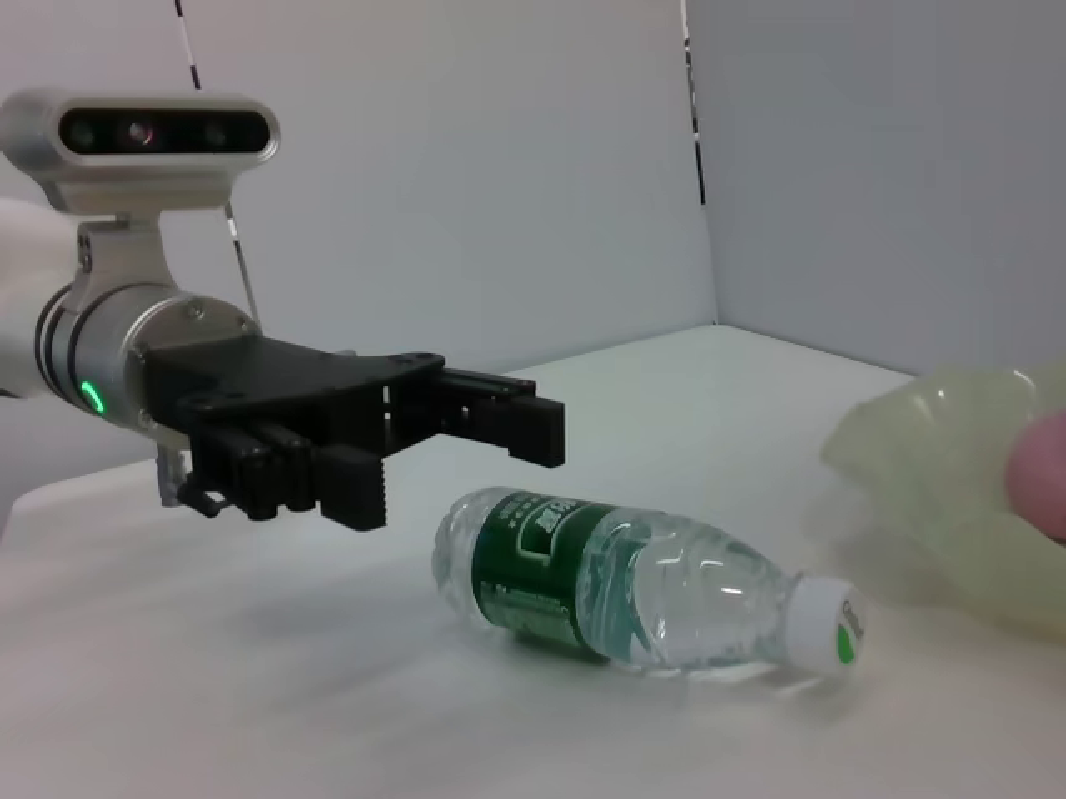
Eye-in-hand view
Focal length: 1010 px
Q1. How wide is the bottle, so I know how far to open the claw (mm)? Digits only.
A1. 57

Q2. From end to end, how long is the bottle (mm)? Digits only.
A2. 178

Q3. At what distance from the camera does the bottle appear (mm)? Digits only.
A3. 369

